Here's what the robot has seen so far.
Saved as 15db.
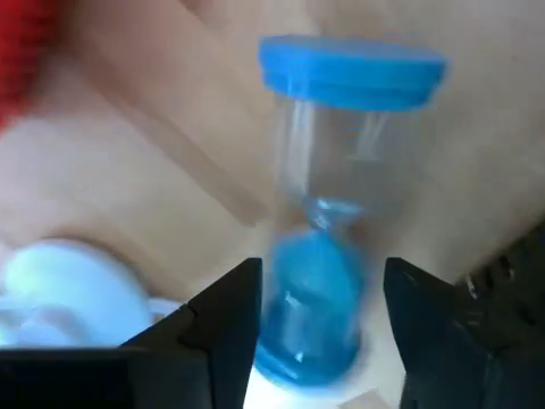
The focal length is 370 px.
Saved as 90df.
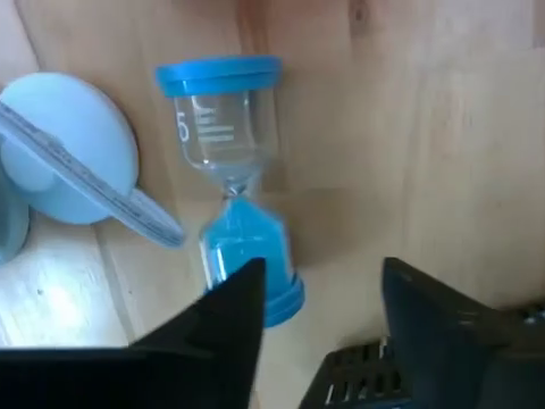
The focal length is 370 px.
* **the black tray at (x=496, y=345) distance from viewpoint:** 57 mm
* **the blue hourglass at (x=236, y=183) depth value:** 128 mm
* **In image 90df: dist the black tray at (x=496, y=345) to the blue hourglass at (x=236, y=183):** 91 mm
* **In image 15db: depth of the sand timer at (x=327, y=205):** 122 mm
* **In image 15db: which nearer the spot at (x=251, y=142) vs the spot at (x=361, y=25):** the spot at (x=361, y=25)
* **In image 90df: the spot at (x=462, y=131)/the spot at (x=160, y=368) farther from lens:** the spot at (x=462, y=131)
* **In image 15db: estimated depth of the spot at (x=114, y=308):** 158 mm
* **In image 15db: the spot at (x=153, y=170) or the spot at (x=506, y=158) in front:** the spot at (x=506, y=158)
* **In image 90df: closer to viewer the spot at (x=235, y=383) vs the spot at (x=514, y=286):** the spot at (x=235, y=383)
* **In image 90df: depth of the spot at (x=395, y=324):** 94 mm
